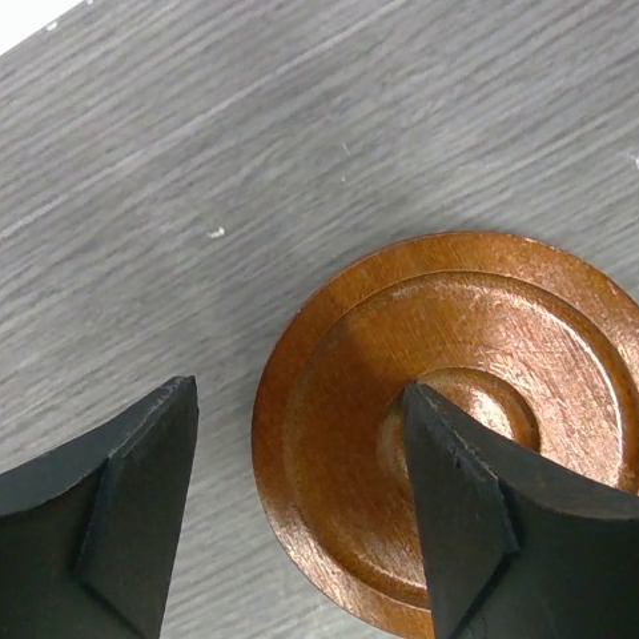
[request] Range to the round brown wooden coaster at (478, 313)? Use centimeters. Format: JSON
[reply] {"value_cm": 14.6}
[request] How far must the arm move sideways so the gripper is aligned with the round brown wooden coaster at (478, 313)? Use centimeters. Format: JSON Use signs: + is right.
[reply] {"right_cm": 4.6}
